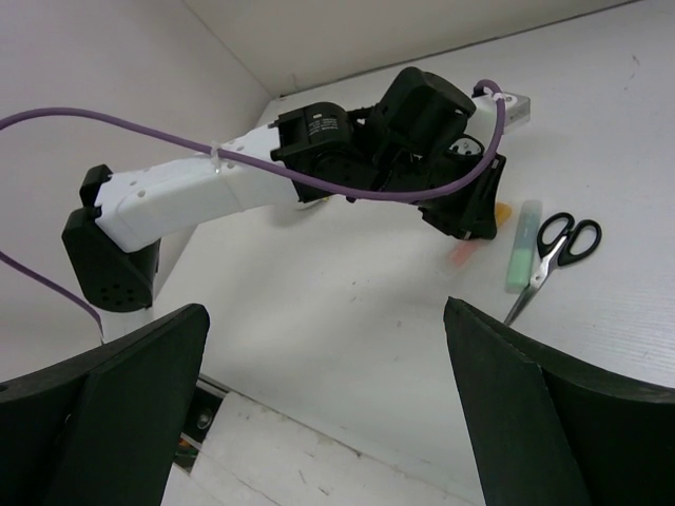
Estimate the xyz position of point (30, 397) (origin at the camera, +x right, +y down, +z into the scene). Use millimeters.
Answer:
(-51, 23, 68)

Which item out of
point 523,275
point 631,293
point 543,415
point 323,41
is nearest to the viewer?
point 543,415

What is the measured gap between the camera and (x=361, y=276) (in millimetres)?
615

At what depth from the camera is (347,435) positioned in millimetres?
496

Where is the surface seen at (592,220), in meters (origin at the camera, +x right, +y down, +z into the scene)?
(0.278, -0.039, 0.455)

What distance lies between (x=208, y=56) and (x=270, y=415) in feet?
2.864

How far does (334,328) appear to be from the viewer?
1.941 ft

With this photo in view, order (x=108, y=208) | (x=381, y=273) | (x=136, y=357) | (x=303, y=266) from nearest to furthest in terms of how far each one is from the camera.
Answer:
(x=136, y=357)
(x=108, y=208)
(x=381, y=273)
(x=303, y=266)

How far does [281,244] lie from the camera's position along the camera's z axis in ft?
2.515

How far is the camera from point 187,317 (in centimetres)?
12.9

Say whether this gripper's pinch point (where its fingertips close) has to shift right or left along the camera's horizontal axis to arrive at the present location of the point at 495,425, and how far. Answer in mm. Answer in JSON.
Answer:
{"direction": "right", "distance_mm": 43}

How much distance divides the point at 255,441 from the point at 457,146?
18.02 inches

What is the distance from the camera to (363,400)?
509 mm

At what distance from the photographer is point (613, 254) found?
43.1 centimetres

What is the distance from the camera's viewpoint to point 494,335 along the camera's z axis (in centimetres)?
10.4

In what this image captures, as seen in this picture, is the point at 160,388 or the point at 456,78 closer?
the point at 160,388

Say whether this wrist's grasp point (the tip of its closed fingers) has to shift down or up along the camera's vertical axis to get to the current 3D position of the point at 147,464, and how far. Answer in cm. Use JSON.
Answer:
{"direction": "down", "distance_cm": 3.3}

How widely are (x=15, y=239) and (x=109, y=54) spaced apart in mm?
416

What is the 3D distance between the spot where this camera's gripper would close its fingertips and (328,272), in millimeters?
508

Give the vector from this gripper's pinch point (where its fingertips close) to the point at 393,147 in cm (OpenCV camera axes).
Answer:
(5.3, -11.4, 21.4)

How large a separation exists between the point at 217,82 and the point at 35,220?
1.742 ft

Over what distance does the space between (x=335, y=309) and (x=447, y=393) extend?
0.691 feet

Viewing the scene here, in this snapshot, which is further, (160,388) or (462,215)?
(462,215)

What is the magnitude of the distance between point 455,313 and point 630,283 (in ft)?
1.213

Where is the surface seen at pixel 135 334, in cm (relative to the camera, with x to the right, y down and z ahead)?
(-5.5, 2.1, 11.1)

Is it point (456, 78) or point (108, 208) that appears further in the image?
point (456, 78)

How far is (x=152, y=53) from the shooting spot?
36.10 inches
